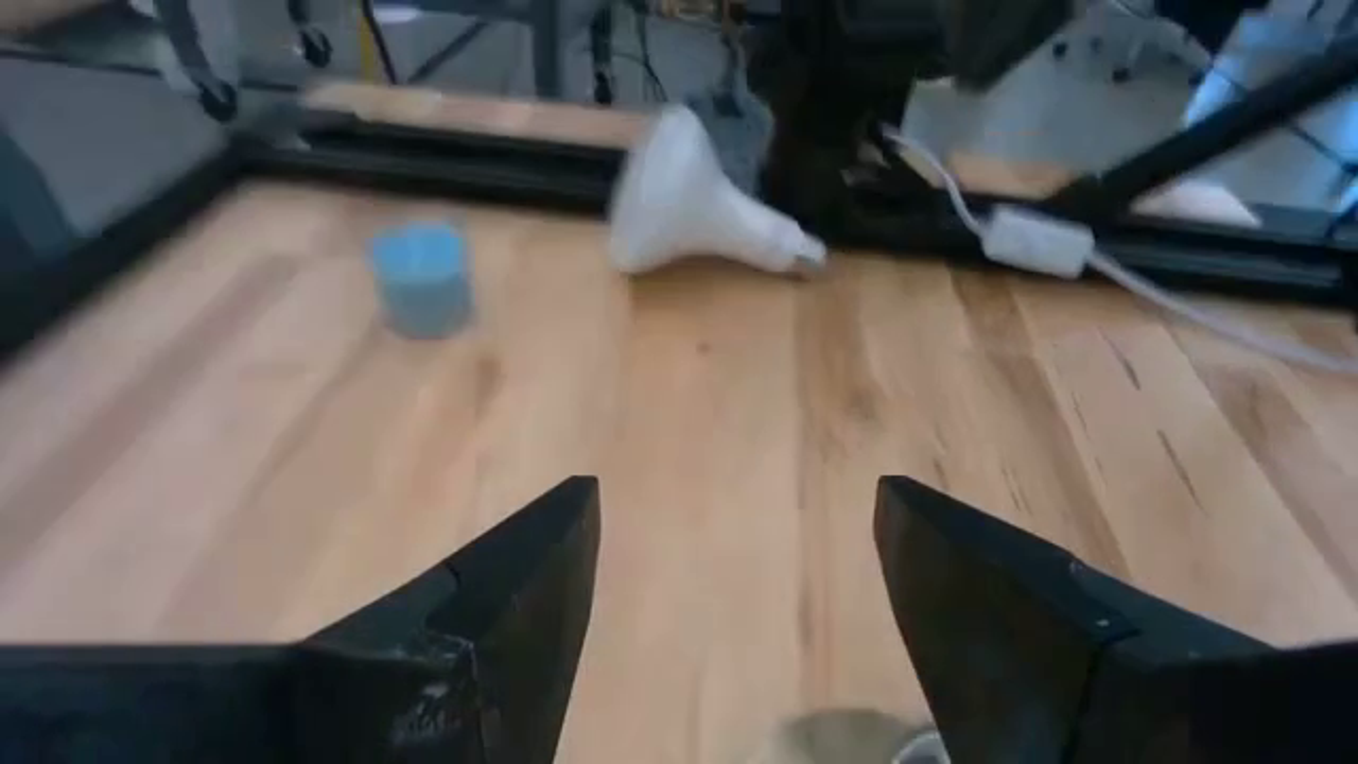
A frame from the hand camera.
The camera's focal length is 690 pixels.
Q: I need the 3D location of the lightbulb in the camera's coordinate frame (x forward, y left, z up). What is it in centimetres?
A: [36.7, -0.3, 10.6]
